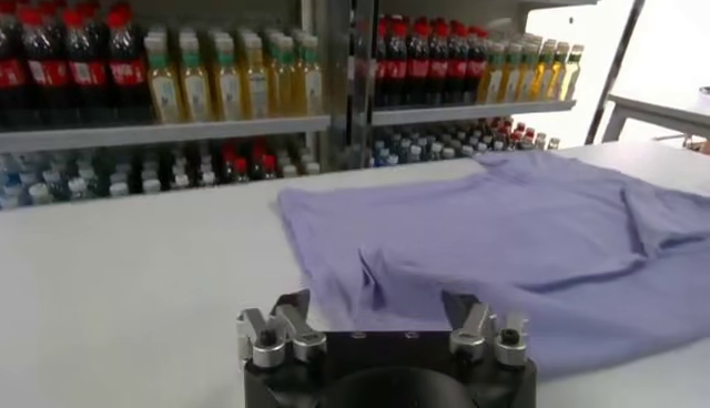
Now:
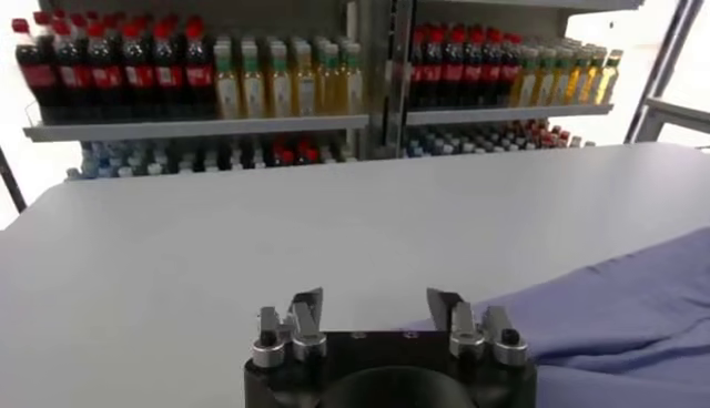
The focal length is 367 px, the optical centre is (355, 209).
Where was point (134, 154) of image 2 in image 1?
[52, 168]
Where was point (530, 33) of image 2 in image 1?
[493, 28]
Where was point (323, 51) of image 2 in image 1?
[276, 45]
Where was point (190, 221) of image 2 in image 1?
[96, 274]
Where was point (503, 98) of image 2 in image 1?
[470, 95]
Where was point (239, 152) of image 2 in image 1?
[183, 161]
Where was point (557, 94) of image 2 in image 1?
[523, 90]
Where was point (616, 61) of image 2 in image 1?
[577, 56]
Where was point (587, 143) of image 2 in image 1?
[552, 140]
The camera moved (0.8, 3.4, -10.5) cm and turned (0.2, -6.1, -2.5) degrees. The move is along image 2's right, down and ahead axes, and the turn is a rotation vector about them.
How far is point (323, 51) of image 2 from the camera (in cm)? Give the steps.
Match in image 1: (276, 45)
Lens distortion: small
Without the rotation = (276, 45) rotated by (-0.2, 6.1, 2.5) degrees = (323, 47)
Disparity in y = 47 - 51 = -4 px, too small to triangulate
Depth by eye ≈ 102.6 cm
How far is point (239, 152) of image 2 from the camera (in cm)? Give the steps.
Match in image 1: (183, 161)
Lens distortion: small
Without the rotation = (183, 161) rotated by (-0.2, 6.1, 2.5) degrees = (231, 158)
Disparity in x = 231 - 239 = -8 px, too small to triangulate
Depth by eye ≈ 119.7 cm
